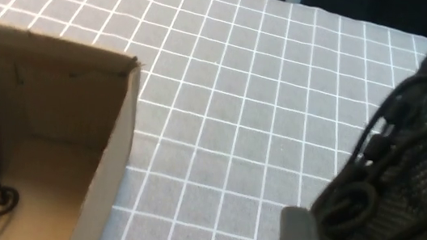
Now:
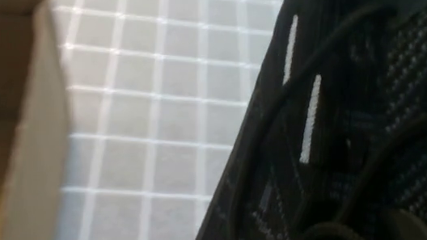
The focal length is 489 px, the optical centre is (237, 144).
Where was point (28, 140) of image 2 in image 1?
[102, 160]
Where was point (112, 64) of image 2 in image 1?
[167, 118]
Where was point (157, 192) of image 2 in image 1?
[181, 221]
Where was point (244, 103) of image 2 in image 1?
[266, 165]
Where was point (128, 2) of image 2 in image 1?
[189, 71]
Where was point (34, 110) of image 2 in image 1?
[109, 141]
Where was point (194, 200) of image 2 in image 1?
[208, 232]
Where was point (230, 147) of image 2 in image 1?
[247, 197]
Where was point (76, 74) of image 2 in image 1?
[138, 121]
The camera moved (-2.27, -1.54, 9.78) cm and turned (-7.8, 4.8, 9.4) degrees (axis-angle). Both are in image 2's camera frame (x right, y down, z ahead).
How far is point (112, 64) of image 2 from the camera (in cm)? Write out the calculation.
Match in image 1: (167, 118)
Lens distortion: small
Corrected for the turn = (167, 118) rotated by (7.8, -4.8, -9.4) degrees = (114, 65)
Parallax in x = 114 − 112 = 2 px, too small to triangulate
Depth ≈ 42.8 cm
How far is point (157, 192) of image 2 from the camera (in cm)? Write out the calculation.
Match in image 1: (181, 221)
Lens distortion: small
Corrected for the turn = (181, 221) rotated by (7.8, -4.8, -9.4) degrees = (148, 166)
Parallax in y = 166 − 192 = -26 px
Pixels from centre = 166 − 144 = 22 px
Depth = (focal length × move down − pixels from centre × move ahead) ÷ parallax = (489 × (-1.54) − 22 × 9.78) ÷ (-26) = (-753.06 − 215.16) ÷ (-26) = -968.22 ÷ (-26) = 37.2 cm
